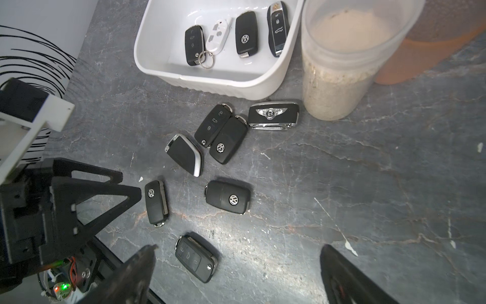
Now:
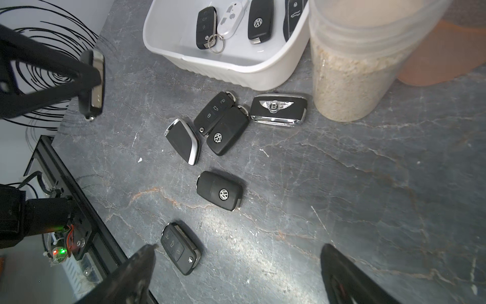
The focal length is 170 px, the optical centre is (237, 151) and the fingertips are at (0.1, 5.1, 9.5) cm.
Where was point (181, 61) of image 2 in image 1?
[178, 80]
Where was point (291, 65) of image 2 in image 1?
[281, 76]
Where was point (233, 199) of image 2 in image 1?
[242, 203]
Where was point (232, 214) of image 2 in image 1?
[243, 217]
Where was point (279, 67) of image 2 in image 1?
[273, 79]
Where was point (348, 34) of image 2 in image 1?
[338, 57]
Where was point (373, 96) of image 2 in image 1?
[356, 99]
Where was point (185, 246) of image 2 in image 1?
[202, 255]
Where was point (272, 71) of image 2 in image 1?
[267, 83]
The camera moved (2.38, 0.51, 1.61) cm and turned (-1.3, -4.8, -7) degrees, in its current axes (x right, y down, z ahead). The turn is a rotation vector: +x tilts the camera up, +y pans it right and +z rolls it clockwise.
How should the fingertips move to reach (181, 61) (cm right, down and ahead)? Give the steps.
Same point in image 1: (178, 80)
Lens distortion: small
Corrected for the turn = (178, 80) rotated by (1.3, 4.8, 7) degrees = (202, 71)
Parallax in x = 202 - 181 = 21 px
Pixels from centre = 202 - 237 = -35 px
Depth = (focal length * move right - pixels from centre * move ahead) / parallax = (170 * 2.38 - (-35) * 1.61) / 21 = (404.6 - (-56.35)) / 21 = 460.95 / 21 = 21.9 cm
Right of the camera ≈ -7.2 cm
Down from the camera ≈ -10.9 cm
From the fingertips = (right, down, depth) - fingertips = (-7.2, -10.9, 21.9) - (0.1, 5.1, 9.5) = (-7.3, -16.0, 12.4) cm
Between the fingers? no
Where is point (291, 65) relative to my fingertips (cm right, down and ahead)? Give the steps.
Same point in image 1: (281, 76)
Lens distortion: small
Corrected for the turn = (281, 76) rotated by (1.3, 4.8, 7) degrees = (307, 76)
Parallax in x = 307 - 291 = 16 px
Pixels from centre = 307 - 237 = 70 px
Depth = (focal length * move right - pixels from centre * move ahead) / parallax = (170 * 2.38 - 70 * 1.61) / 16 = (404.6 - 112.7) / 16 = 291.9 / 16 = 18.2 cm
Right of the camera ≈ 5.7 cm
Down from the camera ≈ -8.5 cm
From the fingertips = (right, down, depth) - fingertips = (5.7, -8.5, 18.2) - (0.1, 5.1, 9.5) = (5.6, -13.6, 8.7) cm
Between the fingers? no
